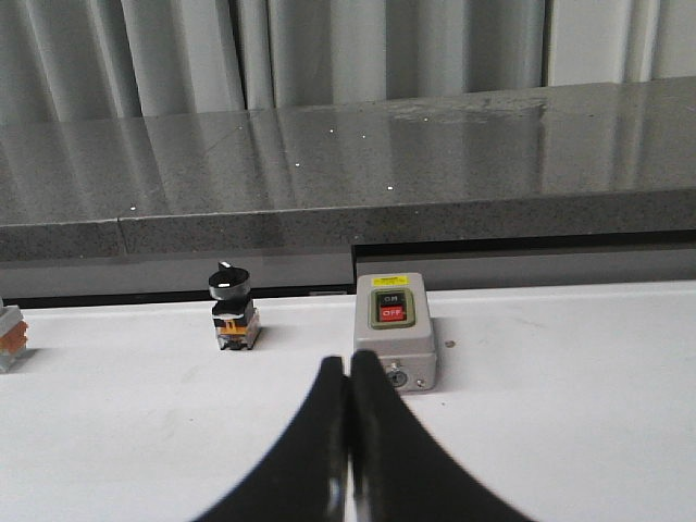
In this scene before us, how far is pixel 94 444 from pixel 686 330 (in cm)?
46.1

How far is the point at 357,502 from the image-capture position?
0.308ft

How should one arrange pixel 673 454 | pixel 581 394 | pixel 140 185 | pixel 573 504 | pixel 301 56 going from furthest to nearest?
1. pixel 301 56
2. pixel 140 185
3. pixel 581 394
4. pixel 673 454
5. pixel 573 504

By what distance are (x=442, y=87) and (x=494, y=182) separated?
0.600 meters

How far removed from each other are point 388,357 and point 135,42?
910 mm

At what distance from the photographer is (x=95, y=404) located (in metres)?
0.413

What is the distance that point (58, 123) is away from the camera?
1066 mm

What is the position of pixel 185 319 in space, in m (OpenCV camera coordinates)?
(-0.154, 0.069, 0.520)

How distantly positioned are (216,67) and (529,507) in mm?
948

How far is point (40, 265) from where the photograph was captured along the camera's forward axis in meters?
0.554

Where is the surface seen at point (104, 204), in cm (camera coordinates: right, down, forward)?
(-24.7, -4.5, 55.6)

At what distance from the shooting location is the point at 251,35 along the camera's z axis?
39.60 inches

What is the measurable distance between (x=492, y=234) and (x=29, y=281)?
471mm

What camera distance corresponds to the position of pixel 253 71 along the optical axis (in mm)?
1035

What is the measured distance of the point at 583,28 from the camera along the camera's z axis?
96.0 cm

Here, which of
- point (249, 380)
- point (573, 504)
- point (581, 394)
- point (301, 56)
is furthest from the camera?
point (301, 56)

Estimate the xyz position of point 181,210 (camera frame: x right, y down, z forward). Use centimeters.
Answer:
(-15.9, -3.7, 52.2)

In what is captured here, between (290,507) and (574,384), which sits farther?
(574,384)

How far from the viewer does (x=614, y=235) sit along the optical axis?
1.631ft

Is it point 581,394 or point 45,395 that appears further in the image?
point 45,395

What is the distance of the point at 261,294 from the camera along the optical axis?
0.551 m

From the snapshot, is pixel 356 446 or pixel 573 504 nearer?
pixel 356 446

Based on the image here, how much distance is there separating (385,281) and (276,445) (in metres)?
0.373
